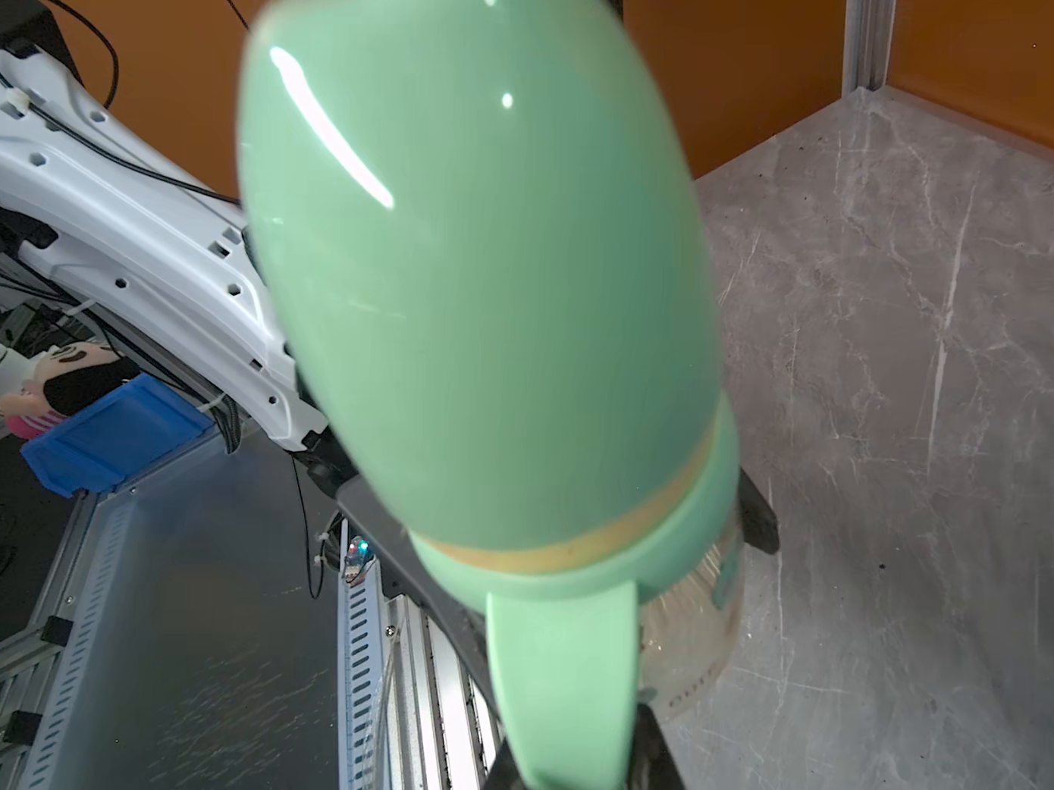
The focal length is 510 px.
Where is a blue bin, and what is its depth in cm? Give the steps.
Location: (142, 421)
Edges: (41, 482), (181, 398)
Size in the image = sqrt((181 - 41)^2 + (482 - 398)^2) = 163 px
Actual size ≈ 23.4 cm
Depth = focal length * actual size / size in the image = 510 * 23.4 / 163 = 73.2 cm
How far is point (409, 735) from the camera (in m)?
0.42
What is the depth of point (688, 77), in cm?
66.2
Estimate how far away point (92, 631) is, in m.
0.61
